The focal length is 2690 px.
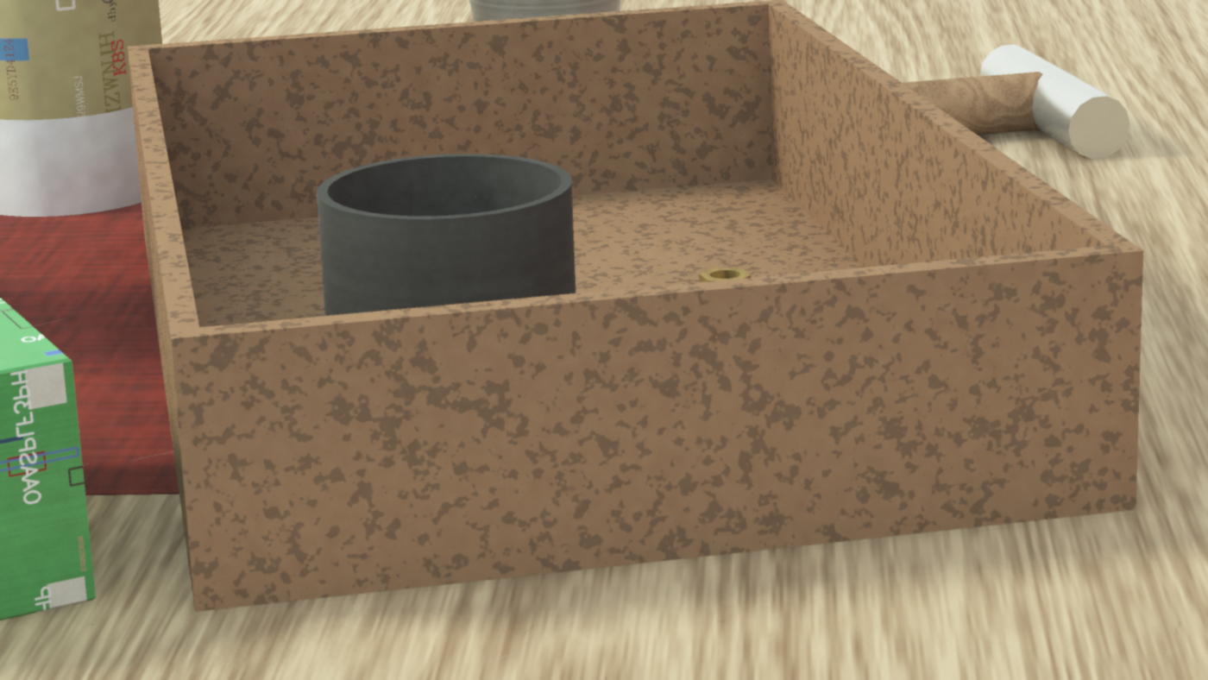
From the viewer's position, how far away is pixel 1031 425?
73.5 centimetres

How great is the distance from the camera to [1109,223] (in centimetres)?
102.9

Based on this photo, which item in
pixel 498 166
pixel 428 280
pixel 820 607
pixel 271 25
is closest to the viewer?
pixel 820 607

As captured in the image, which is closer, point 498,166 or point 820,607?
point 820,607

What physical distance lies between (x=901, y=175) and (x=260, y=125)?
27.1cm

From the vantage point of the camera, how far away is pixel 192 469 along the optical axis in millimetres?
692

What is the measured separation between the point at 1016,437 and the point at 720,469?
0.273 ft

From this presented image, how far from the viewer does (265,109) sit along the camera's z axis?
104.6cm

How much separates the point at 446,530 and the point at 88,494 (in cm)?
13.4

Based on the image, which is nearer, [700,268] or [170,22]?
[700,268]

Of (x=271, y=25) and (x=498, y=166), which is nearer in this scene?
(x=498, y=166)

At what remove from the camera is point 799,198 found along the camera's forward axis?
3.455ft

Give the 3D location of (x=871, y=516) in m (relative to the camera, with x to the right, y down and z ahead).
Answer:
(0.073, 0.048, 0.734)

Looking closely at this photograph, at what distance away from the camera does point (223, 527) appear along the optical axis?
69.8 cm

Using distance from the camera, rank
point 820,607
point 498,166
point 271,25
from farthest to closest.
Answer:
point 271,25 → point 498,166 → point 820,607

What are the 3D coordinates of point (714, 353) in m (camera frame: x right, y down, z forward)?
(0.029, 0.004, 0.710)

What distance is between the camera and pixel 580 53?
1.064 metres

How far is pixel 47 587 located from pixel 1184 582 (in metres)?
0.297

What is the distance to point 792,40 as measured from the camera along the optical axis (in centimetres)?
104.1

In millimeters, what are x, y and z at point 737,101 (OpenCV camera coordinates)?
(54, -96, 1082)

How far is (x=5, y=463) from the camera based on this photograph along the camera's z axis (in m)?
0.691

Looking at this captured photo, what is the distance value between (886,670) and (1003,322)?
11.5 cm

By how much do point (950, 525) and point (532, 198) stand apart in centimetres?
15.9
